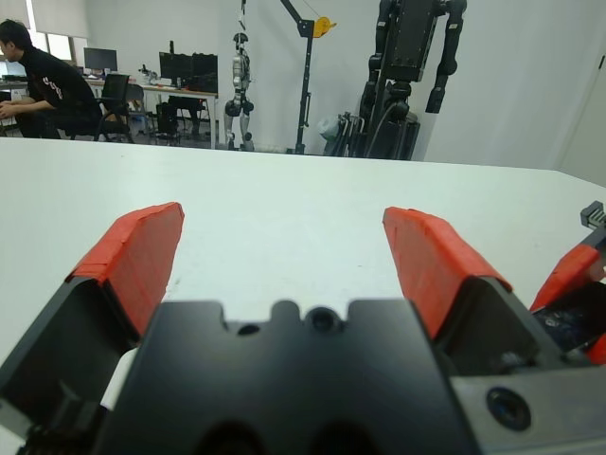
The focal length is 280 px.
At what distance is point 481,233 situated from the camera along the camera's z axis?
32.4 centimetres

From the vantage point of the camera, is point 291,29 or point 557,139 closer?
point 557,139

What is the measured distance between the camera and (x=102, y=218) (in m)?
0.27

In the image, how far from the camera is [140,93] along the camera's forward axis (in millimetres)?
3028

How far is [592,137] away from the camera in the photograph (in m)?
2.05

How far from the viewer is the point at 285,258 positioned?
9.64 inches

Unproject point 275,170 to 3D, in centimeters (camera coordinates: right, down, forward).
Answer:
(-1.8, -11.2, 46.0)

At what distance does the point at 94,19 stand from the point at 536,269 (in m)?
4.79

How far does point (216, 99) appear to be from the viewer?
312.3 centimetres

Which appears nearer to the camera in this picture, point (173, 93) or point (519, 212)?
point (519, 212)

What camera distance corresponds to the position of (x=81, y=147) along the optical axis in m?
0.48

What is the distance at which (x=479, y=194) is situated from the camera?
0.45 metres

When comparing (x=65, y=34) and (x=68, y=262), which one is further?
(x=65, y=34)

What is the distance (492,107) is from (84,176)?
2772 millimetres

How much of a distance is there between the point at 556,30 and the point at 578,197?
2433mm

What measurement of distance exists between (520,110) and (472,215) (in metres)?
2.58

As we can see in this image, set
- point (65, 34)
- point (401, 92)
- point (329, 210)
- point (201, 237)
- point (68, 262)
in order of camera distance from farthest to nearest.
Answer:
point (65, 34) > point (401, 92) > point (329, 210) > point (201, 237) > point (68, 262)

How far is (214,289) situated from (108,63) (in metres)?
4.52

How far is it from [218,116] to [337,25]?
4.936 feet

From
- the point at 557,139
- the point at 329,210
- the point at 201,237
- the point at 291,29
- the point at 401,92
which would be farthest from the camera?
the point at 291,29

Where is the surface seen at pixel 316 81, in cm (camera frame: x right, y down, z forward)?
(31.5, -162.7, 294.4)

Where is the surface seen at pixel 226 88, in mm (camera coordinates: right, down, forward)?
(-643, -1628, 3076)

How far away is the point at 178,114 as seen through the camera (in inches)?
136.73
